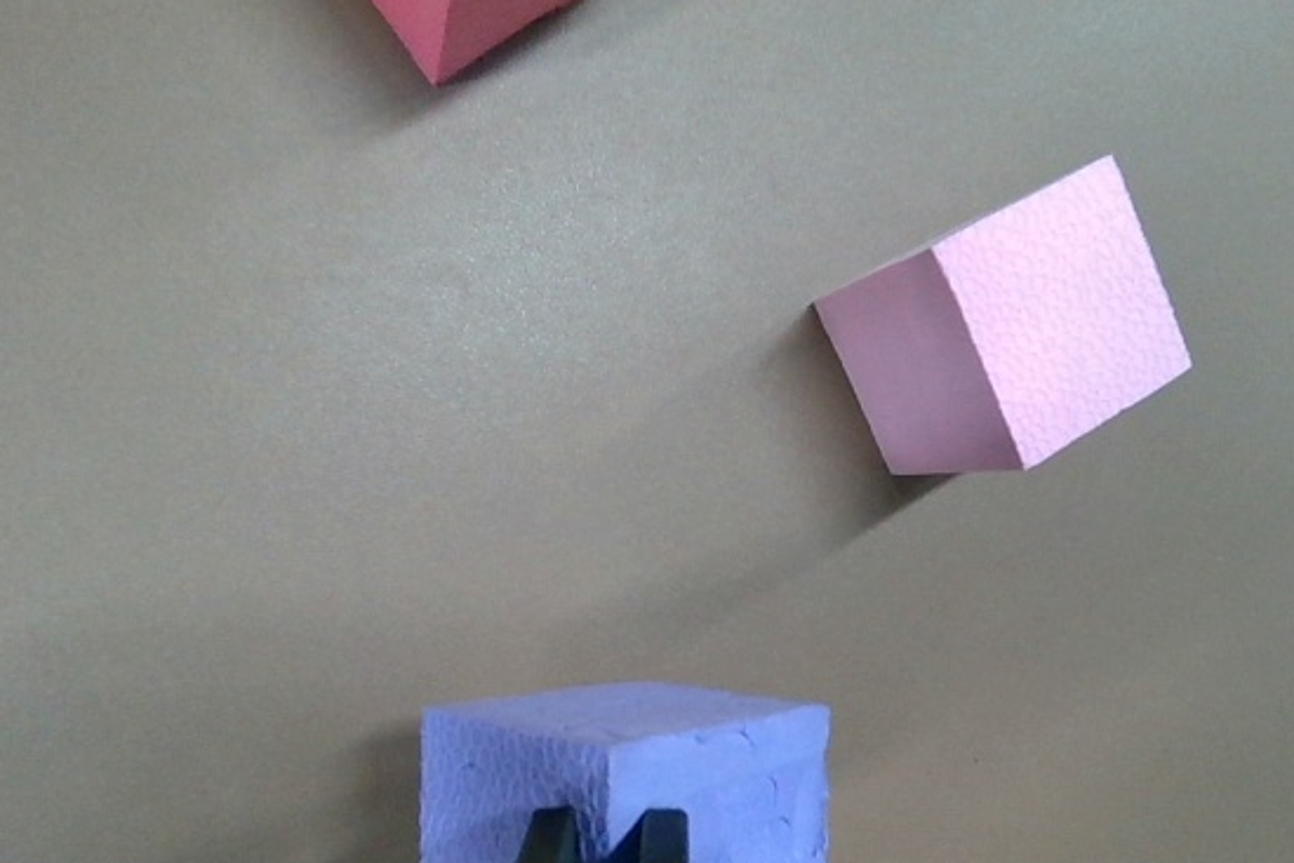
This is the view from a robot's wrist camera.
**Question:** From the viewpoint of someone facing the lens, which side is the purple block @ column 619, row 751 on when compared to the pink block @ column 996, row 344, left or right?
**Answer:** Right

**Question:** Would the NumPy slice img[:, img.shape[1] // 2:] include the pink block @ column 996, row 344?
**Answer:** Yes

